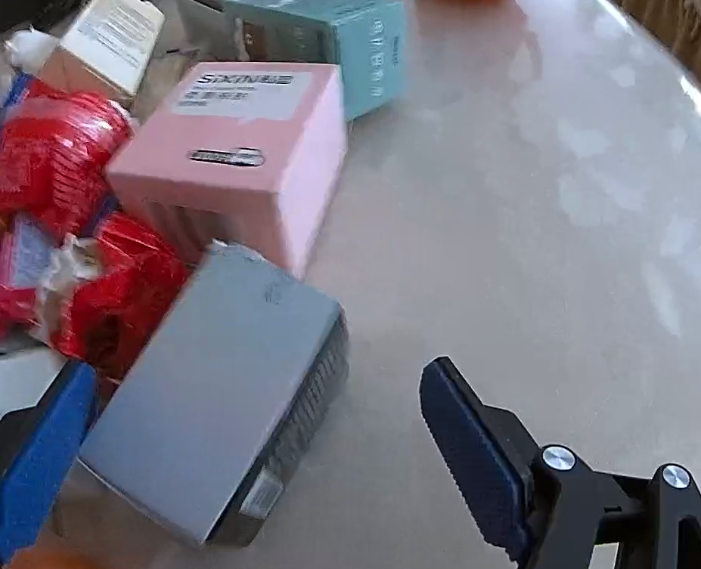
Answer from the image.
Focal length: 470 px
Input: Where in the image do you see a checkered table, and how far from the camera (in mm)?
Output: The camera can't see the checkered table from here.
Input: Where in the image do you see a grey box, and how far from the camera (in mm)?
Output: 217,400, 99 millimeters
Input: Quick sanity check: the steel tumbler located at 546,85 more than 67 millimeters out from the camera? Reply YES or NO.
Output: I can't tell, because I don't see any steel tumbler.
